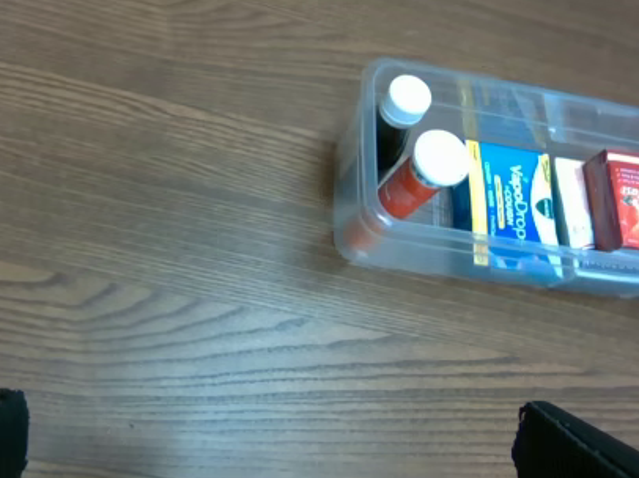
Right or left: which way to slide the gripper toward the container at (510, 113)? Answer in JSON. -> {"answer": "right"}
Work out how much the end effector should move sideways and vertically to point at the white cap at (405, 104). Use cm. Answer in JSON. Positive means right and down. -> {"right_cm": 8.7, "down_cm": -0.5}
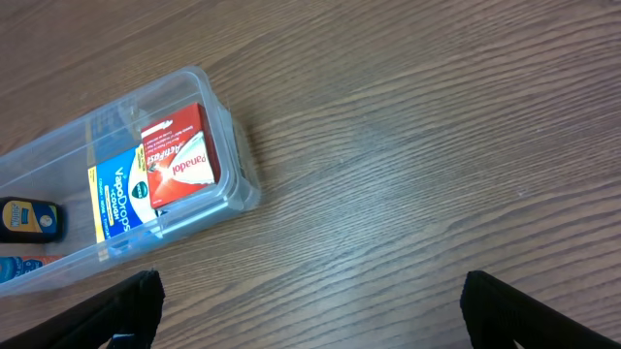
Right or left: which way to slide the gripper toward the container at (44, 168)? Answer in JSON. -> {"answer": "left"}
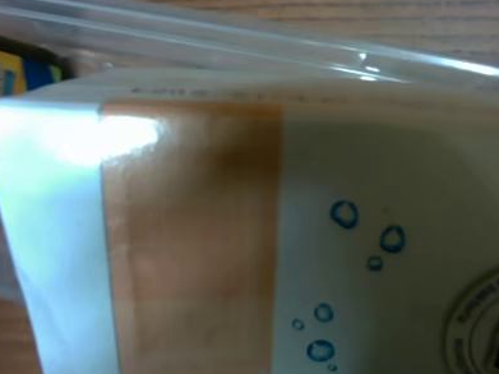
Right or left: which way to slide the gripper toward the container at (110, 32)? Answer in JSON. -> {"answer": "left"}
